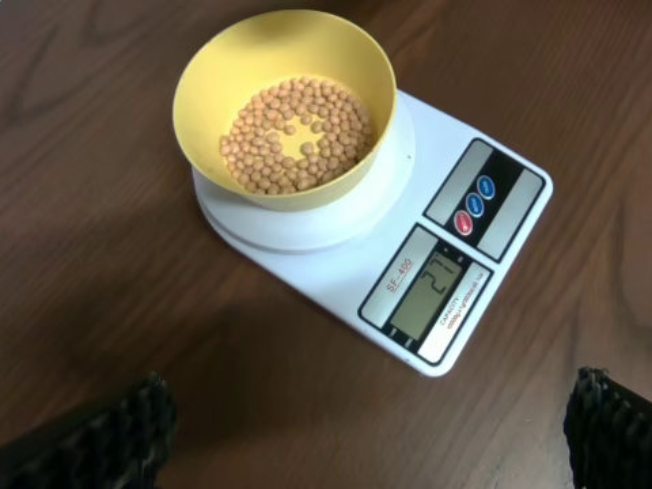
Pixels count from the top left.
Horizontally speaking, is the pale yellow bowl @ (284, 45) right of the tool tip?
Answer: no
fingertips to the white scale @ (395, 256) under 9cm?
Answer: no
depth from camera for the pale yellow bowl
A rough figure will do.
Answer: 27cm
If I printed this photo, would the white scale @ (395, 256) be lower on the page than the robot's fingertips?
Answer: no
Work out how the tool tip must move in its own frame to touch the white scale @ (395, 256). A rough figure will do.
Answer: right 1cm, down 5cm, forward 16cm
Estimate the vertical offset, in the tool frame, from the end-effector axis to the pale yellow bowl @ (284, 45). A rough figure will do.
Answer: up 6cm
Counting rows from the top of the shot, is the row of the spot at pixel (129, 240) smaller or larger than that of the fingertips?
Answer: smaller
